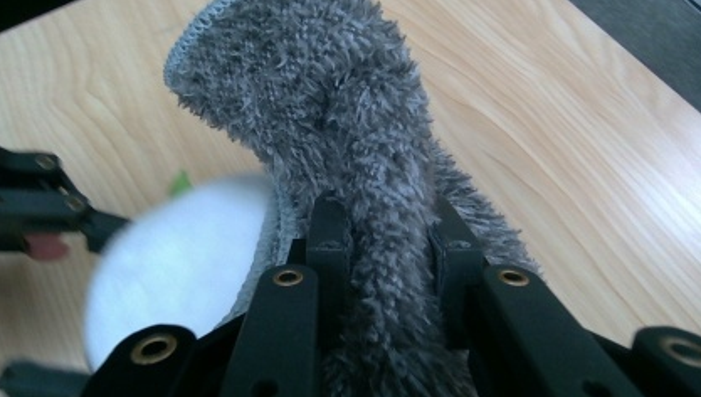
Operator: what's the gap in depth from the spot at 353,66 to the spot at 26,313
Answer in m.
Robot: 0.120 meters.
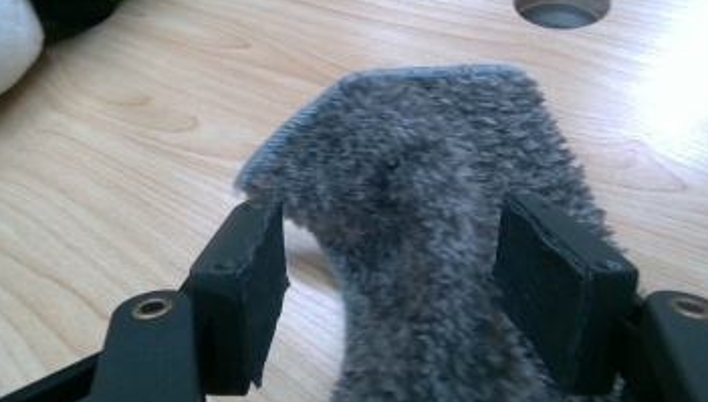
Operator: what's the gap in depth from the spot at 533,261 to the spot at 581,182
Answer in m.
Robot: 0.087 meters.
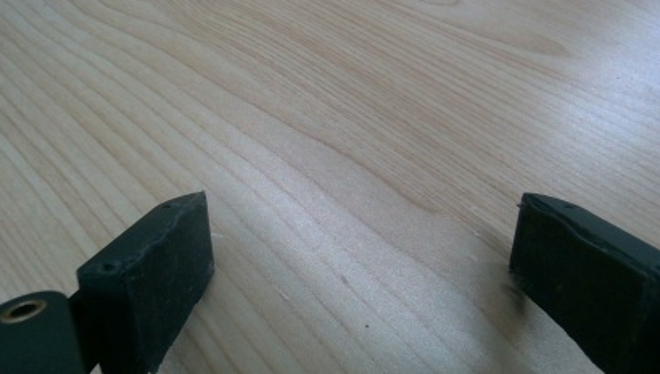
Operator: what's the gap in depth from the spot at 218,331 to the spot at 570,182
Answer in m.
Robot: 0.020 meters.
